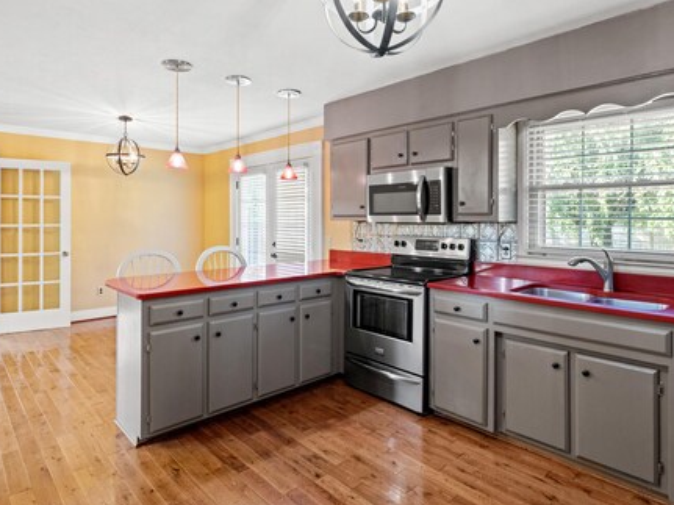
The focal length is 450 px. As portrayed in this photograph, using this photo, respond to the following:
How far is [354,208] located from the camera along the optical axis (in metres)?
4.16

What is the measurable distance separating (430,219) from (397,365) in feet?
3.64

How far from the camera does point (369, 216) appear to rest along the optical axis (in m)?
3.96

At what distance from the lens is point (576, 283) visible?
9.95 feet

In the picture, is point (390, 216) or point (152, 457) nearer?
point (152, 457)

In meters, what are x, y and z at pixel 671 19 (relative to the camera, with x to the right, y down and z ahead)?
(1.76, -1.23, 2.33)

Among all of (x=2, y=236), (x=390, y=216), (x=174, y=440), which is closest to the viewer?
(x=174, y=440)

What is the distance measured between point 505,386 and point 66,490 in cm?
247

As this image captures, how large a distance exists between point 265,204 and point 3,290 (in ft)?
10.5

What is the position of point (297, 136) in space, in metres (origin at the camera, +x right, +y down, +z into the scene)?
(-0.45, -1.35, 5.14)

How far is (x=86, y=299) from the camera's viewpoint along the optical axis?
19.4 ft

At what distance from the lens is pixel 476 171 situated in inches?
129

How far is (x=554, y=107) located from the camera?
283cm

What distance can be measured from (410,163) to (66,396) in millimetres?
3241

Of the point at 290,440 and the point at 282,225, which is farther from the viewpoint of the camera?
the point at 282,225

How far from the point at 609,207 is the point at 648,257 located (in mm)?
382

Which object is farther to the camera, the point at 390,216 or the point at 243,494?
the point at 390,216

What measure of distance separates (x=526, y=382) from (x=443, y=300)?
683 mm

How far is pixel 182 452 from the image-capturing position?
2.73m

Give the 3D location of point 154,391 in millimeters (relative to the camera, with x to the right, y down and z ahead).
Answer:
(-1104, 830, 2770)

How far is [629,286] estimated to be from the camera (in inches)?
111

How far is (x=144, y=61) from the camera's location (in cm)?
316

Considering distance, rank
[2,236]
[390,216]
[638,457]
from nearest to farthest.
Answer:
[638,457] → [390,216] → [2,236]
